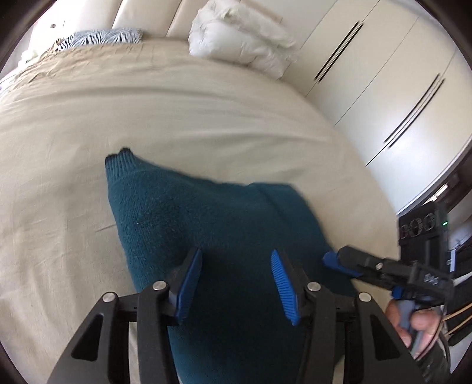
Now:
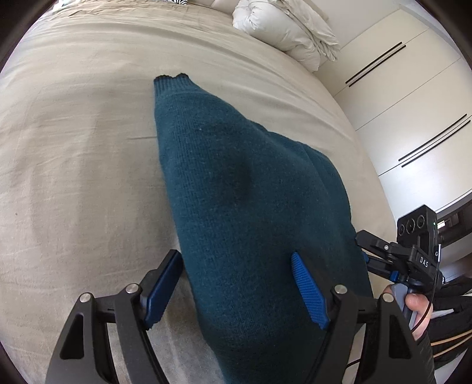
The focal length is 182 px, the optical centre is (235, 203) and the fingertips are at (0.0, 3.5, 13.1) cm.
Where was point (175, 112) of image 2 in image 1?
[118, 207]
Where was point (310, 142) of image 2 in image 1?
[274, 169]
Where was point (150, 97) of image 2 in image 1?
[104, 183]
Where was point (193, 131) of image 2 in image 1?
[132, 227]
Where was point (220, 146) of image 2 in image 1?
[157, 235]
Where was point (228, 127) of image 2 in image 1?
[165, 206]
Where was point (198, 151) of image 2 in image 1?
[139, 248]
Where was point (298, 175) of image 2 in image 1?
[248, 230]
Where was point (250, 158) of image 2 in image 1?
[191, 233]
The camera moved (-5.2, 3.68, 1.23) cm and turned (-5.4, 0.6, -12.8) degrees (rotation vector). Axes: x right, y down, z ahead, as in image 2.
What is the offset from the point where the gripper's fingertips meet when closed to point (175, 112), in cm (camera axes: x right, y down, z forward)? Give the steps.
Match in image 1: (118, 207)
Lens distortion: too large to triangulate
Depth by eye ≈ 12.7 cm
Right of the camera ≈ -4.8 cm
Down from the camera ≈ -7.3 cm
From the fingertips = (right, down, depth) − fingertips = (-4.8, -7.3, 12.7) − (0.0, 3.5, 13.1) = (-4.8, -10.8, -0.4) cm
Would closing now pinch that exact spot? no
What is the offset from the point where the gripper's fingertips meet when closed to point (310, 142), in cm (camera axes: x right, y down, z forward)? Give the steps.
Match in image 1: (274, 169)
Lens distortion: too large to triangulate
Depth by eye ≈ 29.7 cm
Right of the camera ≈ 13.7 cm
Down from the camera ≈ -11.2 cm
From the fingertips = (right, down, depth) − fingertips = (13.7, -11.2, 29.7) − (0.0, 3.5, 13.1) = (13.7, -14.7, 16.6) cm
Would closing now pinch that exact spot? no
